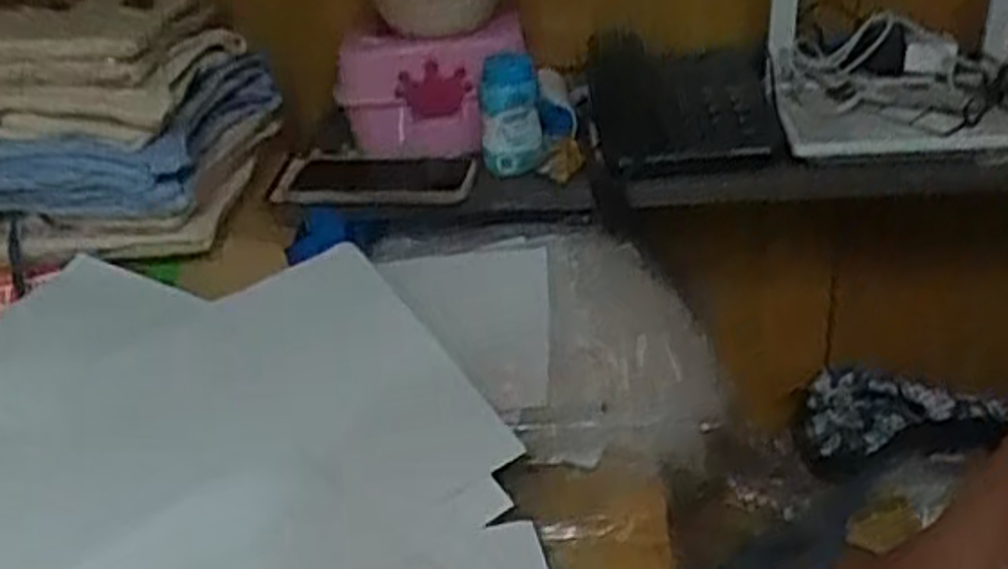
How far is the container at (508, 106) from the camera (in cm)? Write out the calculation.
Opposite edges: (501, 51), (516, 175)
True size ≈ 11.0 cm
Apparent size = √((516 − 501)² + (175 − 51)²) = 125 px
Focal length ≈ 1050 px
Depth = focal length × true size ÷ apparent size = 1050 × 11.0 ÷ 125 = 92.4 cm
